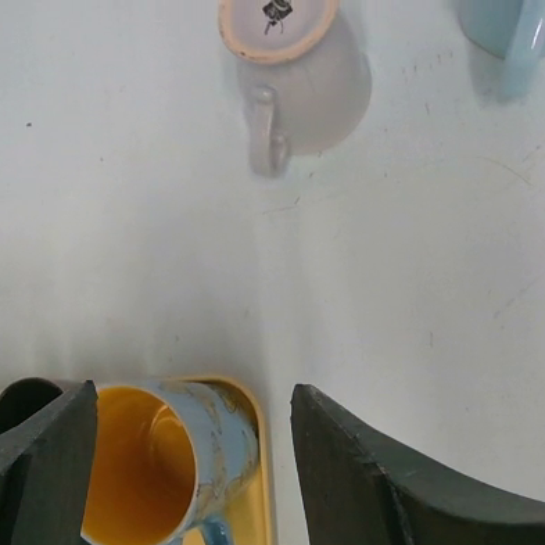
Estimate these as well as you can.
As a shutter curtain closes across the frame starting from the left, which is hidden last, the light blue mug located at (x=524, y=24) or the grey mug located at (x=301, y=76)?
(1) the light blue mug (2) the grey mug
1
If this photo were flipped top-to-bottom, which side of the grey mug located at (x=301, y=76) would the light blue mug located at (x=524, y=24) be on: right or left?
(1) left (2) right
2
